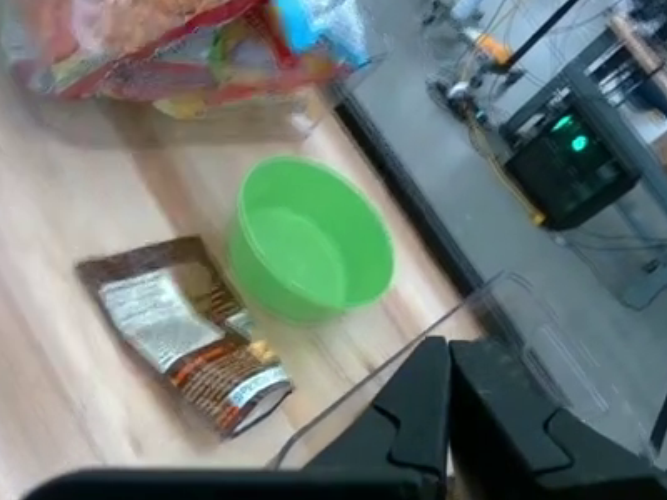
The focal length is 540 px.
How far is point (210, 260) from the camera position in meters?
0.358

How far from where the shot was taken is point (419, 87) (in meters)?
2.909

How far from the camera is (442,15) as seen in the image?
3.513m

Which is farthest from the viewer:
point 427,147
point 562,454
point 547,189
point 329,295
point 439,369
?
point 547,189

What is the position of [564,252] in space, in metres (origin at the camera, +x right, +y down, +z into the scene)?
(1.244, 0.012, 2.794)

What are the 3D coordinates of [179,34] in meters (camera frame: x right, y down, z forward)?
(-0.086, -0.122, 0.323)

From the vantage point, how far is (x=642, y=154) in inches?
101.67

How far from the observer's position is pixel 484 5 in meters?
3.534

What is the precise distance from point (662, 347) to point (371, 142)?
119.03 inches

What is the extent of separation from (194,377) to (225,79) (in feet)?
0.646

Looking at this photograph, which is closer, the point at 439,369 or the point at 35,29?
the point at 439,369

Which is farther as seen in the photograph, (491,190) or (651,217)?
(651,217)

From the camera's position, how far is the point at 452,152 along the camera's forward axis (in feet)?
8.860

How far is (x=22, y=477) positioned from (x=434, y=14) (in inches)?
147.45

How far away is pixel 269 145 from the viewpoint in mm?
458

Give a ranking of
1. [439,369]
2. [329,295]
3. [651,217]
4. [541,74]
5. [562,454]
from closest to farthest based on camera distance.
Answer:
[562,454]
[439,369]
[329,295]
[651,217]
[541,74]

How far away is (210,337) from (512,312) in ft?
0.643

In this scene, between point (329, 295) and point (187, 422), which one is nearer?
point (187, 422)

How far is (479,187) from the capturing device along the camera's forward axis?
104.66 inches

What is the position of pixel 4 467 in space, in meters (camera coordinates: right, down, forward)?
(-0.137, 0.091, 0.240)

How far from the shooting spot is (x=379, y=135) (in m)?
0.534

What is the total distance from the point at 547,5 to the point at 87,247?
3.686 meters

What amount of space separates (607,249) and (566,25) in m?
1.431
